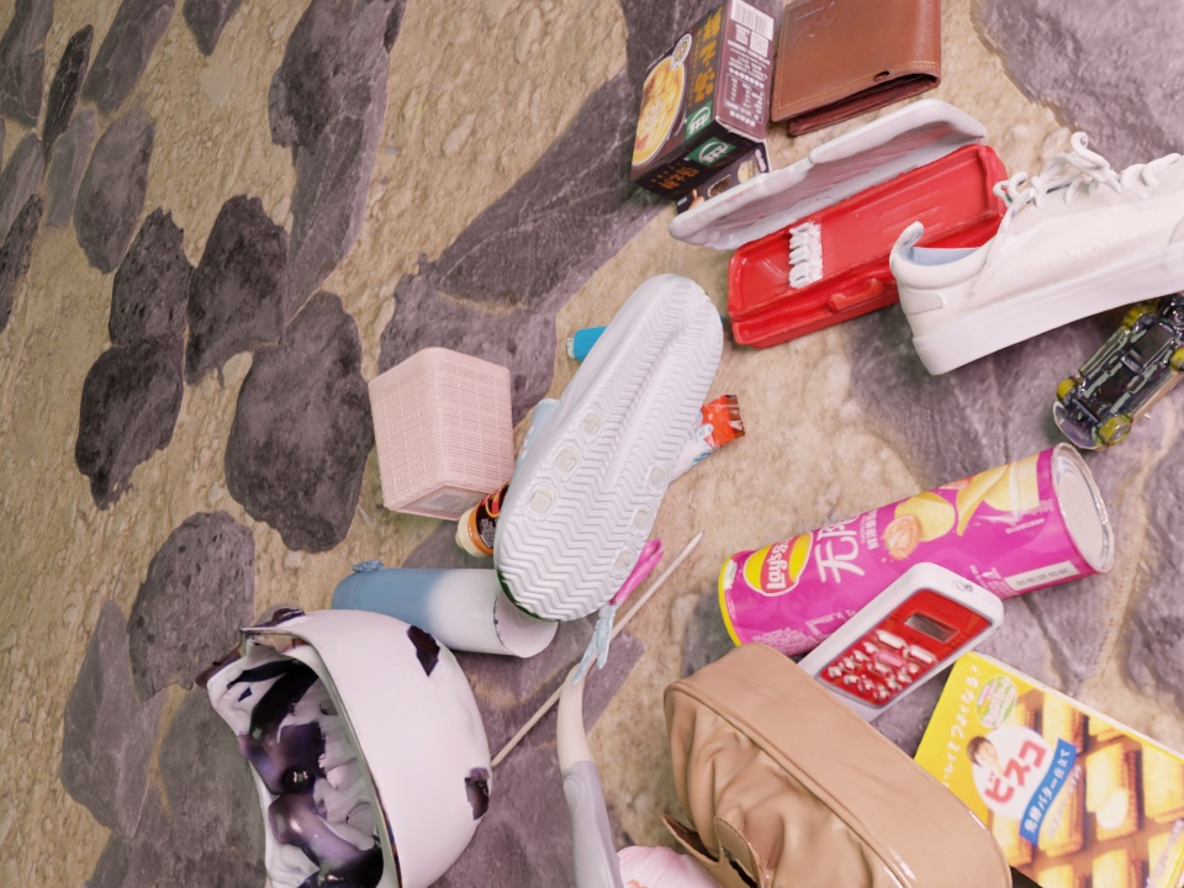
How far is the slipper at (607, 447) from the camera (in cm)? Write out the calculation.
Edges: (684, 276), (532, 616)
Actual span parallel to the image plane ~ 24.6 cm
Span in the image = sqrt((684 - 532)**2 + (616 - 276)**2) = 372 px
Focal length ~ 1130 px
Depth = focal length * actual span / span in the image = 1130 * 24.6 / 372 = 74.7 cm
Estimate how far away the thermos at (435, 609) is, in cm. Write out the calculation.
Edges: (331, 600), (558, 624)
Actual span parallel to the image plane ~ 17.8 cm
Span in the image = sqrt((558 - 331)**2 + (624 - 600)**2) = 228 px
Depth = focal length * actual span / span in the image = 1130 * 17.8 / 228 = 88.2 cm
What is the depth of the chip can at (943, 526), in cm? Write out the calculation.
Edges: (719, 610), (1105, 503)
Actual span parallel to the image plane ~ 22.2 cm
Span in the image = sqrt((1105 - 719)**2 + (610 - 503)**2) = 401 px
Depth = focal length * actual span / span in the image = 1130 * 22.2 / 401 = 62.6 cm
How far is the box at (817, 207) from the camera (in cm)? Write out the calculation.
Edges: (727, 298), (1005, 166)
Actual span parallel to the image plane ~ 19.0 cm
Span in the image = sqrt((1005 - 727)**2 + (298 - 166)**2) = 308 px
Depth = focal length * actual span / span in the image = 1130 * 19.0 / 308 = 69.7 cm
